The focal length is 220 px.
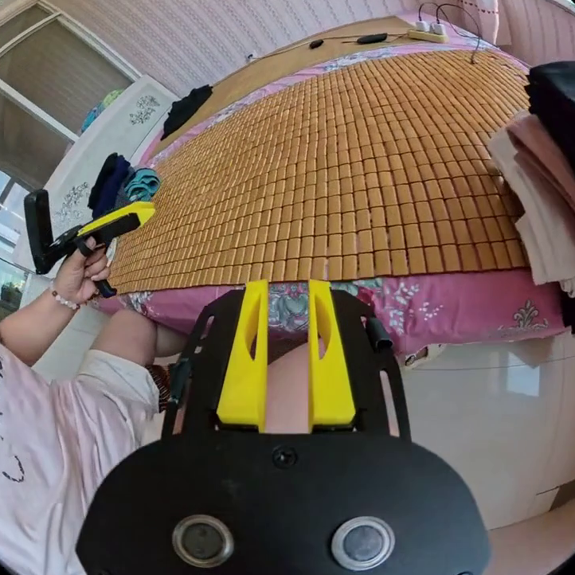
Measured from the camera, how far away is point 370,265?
306 mm

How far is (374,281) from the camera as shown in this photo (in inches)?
11.82

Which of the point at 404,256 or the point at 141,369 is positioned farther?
the point at 141,369

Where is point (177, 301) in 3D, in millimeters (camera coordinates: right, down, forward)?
(-271, 35, 517)

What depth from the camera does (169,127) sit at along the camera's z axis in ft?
4.224

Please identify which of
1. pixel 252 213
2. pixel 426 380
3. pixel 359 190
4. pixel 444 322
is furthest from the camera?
pixel 426 380

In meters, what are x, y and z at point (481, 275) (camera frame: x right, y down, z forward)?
(0.253, -0.013, 0.228)

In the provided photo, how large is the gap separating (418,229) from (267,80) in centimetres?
111.9

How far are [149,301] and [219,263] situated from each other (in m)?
0.310

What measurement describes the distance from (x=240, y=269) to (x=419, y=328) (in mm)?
324

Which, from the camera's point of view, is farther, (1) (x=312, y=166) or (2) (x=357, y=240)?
(1) (x=312, y=166)

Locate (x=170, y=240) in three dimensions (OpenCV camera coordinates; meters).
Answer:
(-0.360, -0.141, 0.623)

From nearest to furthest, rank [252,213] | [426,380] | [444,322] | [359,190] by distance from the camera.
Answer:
[444,322] → [359,190] → [252,213] → [426,380]

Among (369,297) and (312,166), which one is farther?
(312,166)

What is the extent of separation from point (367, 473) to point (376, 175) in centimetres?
41.6

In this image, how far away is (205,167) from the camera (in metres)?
0.700

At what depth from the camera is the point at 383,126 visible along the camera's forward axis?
382mm

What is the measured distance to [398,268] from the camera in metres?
0.285

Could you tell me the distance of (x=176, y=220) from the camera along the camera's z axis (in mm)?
652

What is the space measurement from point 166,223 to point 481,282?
2.751 ft

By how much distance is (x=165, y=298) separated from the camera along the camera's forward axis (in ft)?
1.786

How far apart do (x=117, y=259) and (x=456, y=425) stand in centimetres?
149.0

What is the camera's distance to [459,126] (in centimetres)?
29.4
